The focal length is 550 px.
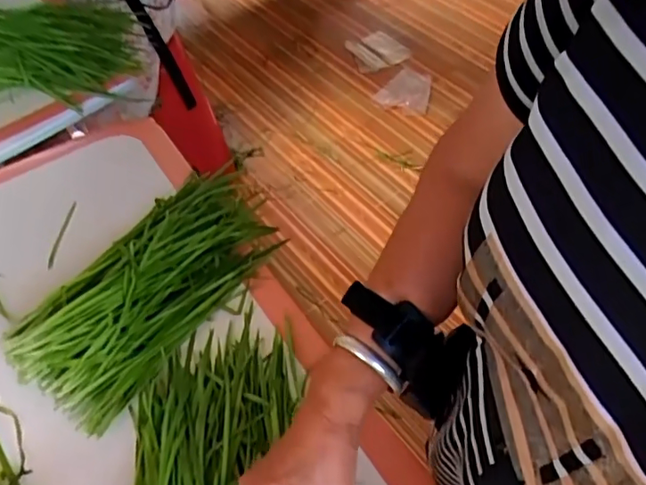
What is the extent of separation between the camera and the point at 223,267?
26.53 inches

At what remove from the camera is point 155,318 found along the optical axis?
2.010 ft

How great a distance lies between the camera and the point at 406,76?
2104 mm

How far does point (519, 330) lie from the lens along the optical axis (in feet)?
0.77

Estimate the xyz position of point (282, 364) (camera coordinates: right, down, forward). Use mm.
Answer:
(-42, 128, 581)

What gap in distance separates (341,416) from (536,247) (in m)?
0.20

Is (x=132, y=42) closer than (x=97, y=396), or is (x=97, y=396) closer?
(x=97, y=396)

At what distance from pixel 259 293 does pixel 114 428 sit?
0.670ft

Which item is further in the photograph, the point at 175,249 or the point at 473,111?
the point at 175,249

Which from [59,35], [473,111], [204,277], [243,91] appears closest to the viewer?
[473,111]

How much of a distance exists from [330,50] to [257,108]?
380mm

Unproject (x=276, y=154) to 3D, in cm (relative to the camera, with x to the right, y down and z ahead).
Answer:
(-15.2, -28.9, 181.5)

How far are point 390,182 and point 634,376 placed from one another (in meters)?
1.55

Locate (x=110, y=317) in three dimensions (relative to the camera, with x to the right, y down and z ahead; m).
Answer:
(-0.231, 0.082, 0.604)

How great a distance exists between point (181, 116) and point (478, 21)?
1.35 meters

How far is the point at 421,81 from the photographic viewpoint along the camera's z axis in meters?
2.08

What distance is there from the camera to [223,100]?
6.482 feet

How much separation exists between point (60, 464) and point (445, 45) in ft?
6.81

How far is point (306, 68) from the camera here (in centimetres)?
202.3

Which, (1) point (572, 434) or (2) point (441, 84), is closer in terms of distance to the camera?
(1) point (572, 434)

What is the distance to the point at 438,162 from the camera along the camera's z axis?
1.252 ft

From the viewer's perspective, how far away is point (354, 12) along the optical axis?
2223 millimetres

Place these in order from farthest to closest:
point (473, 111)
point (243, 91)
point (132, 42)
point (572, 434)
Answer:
point (243, 91)
point (132, 42)
point (473, 111)
point (572, 434)
